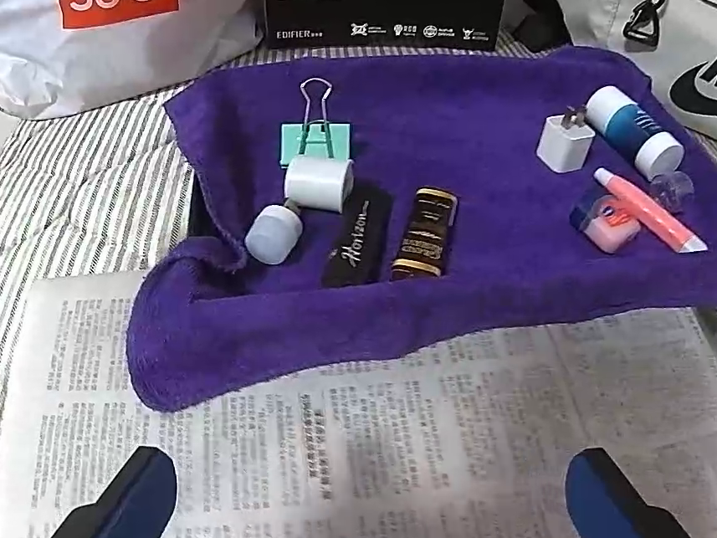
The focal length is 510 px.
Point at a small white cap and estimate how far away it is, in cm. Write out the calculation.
Position in the image: (273, 234)
Edges: (259, 261), (288, 208)
Apparent size = √((288 − 259)² + (261 − 208)²) = 60 px
Actual size ≈ 3.0 cm
Depth = focal length × actual size / apparent size = 510 × 3.0 / 60 = 25.5 cm
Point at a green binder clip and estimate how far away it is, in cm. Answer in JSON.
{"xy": [314, 138], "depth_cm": 29.6}
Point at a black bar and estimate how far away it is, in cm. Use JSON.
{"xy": [356, 249], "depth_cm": 24.9}
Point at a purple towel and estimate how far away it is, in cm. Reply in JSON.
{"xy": [463, 199], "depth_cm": 29.0}
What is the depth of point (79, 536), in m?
0.073
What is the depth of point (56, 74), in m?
0.311
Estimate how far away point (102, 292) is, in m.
0.244
